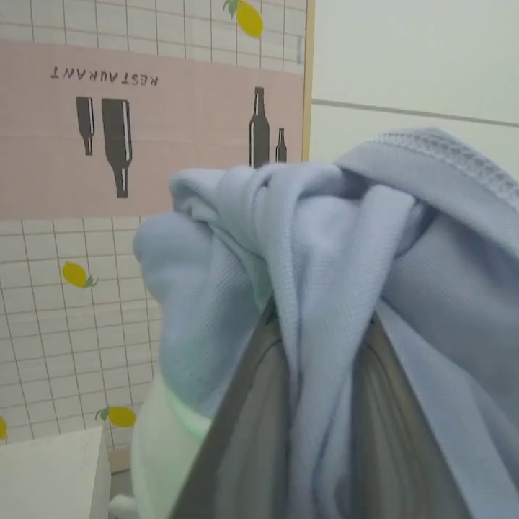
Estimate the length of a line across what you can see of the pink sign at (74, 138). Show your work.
Real size: about 30.3 cm
Edges: (74, 47), (74, 216)
Size in the image = 216 - 47 = 169 px
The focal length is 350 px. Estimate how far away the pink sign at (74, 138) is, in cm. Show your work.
Depth = focal length * real size / size in the image = 350 * 30.3 / 169 = 62.8 cm
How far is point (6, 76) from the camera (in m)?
0.579
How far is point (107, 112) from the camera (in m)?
0.647
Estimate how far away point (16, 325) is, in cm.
68.0
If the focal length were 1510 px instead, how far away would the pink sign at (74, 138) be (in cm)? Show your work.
Depth = focal length * real size / size in the image = 1510 * 30.3 / 169 = 270.7 cm
